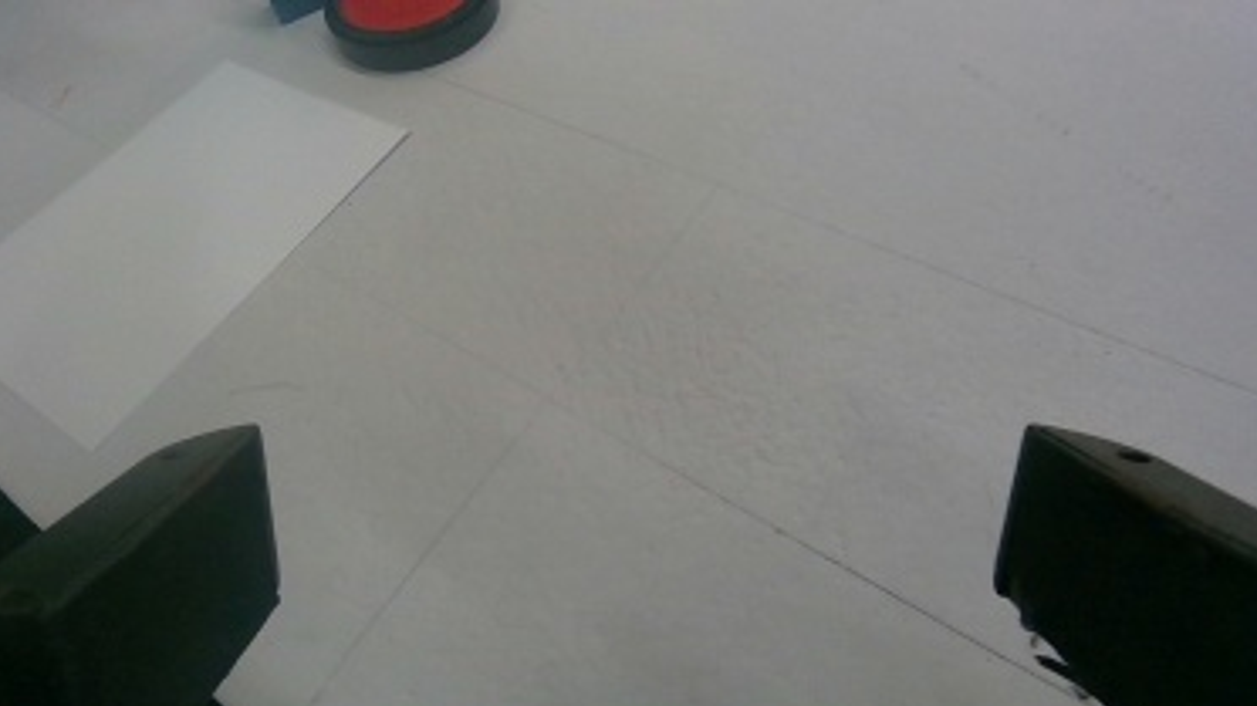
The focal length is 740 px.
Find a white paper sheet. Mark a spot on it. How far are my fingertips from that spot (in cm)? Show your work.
Where the fingertips would meet: pixel (624, 447), depth ≈ 11.2 cm
White paper sheet: pixel (86, 305), depth ≈ 24.2 cm
Ahead = object depth - fingertip depth = 24.2 - 11.2 = 13.0 cm
Right of the fingertips ≈ -16.8 cm
Down from the fingertips ≈ -3.9 cm
Distance = sqrt(ahead^2 + right^2 + down^2) = sqrt(13.0^2 + (-16.8)^2 + (-3.9)^2) = 21.6 cm
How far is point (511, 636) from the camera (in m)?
0.171
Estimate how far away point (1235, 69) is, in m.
0.227
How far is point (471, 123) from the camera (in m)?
0.262
